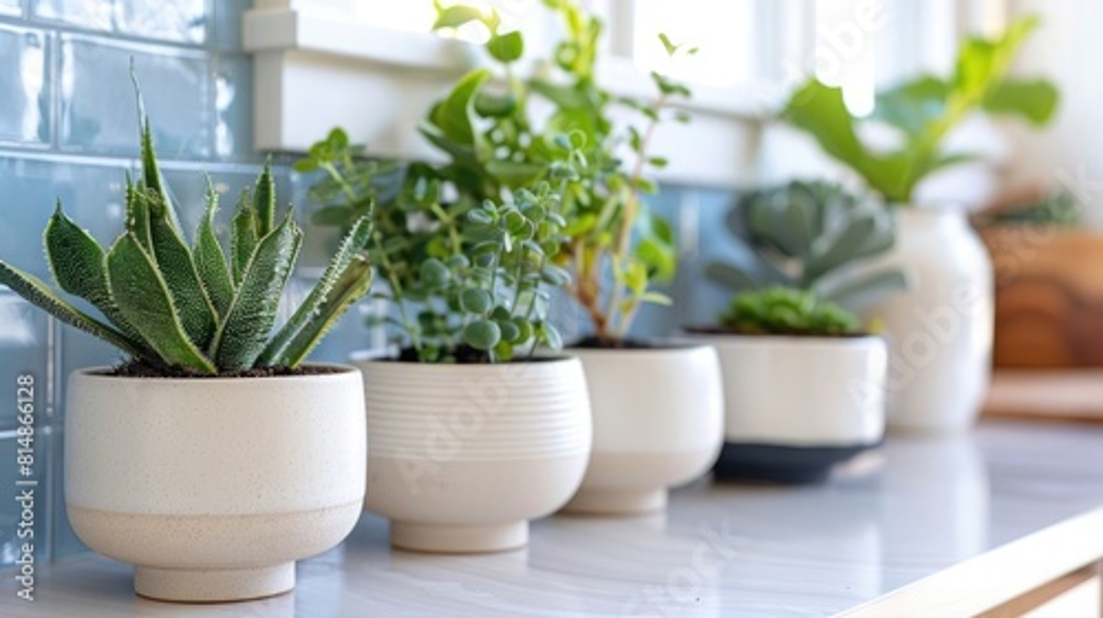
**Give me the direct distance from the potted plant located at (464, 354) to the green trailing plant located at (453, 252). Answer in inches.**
2.2 in

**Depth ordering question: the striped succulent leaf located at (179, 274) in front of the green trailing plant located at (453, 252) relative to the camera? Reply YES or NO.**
YES

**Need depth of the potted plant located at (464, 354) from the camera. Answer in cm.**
127.3 cm

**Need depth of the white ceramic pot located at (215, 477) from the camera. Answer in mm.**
1084 mm

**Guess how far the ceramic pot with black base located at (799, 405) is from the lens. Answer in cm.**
150.1 cm

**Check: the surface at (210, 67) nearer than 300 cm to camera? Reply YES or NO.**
YES

